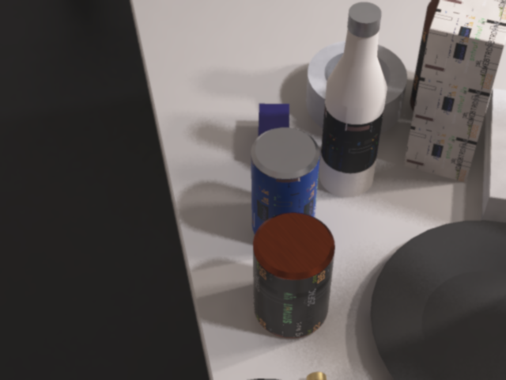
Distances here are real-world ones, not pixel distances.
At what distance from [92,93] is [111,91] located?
41mm

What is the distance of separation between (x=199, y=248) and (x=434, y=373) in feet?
0.881

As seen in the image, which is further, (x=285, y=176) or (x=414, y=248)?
(x=414, y=248)

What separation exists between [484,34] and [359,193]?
0.737 ft

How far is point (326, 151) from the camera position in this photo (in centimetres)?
93.1

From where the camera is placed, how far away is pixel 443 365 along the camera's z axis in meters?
0.834

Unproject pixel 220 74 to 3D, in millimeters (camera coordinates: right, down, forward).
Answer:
(-39, -142, 1092)

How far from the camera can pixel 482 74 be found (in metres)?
0.859

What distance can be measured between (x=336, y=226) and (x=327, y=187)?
0.050 metres

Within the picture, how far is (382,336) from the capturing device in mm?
836

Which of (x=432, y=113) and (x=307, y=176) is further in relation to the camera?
(x=432, y=113)

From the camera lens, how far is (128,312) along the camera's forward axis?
1584 mm

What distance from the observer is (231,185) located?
3.212 feet

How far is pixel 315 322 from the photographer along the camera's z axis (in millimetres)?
845

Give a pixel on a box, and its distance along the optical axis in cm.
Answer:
[455, 85], 88.1 cm

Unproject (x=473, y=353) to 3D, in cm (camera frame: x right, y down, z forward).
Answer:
(21.0, 15.5, 84.2)

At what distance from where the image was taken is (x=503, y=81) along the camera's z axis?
3.542ft

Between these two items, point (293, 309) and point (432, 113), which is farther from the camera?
point (432, 113)
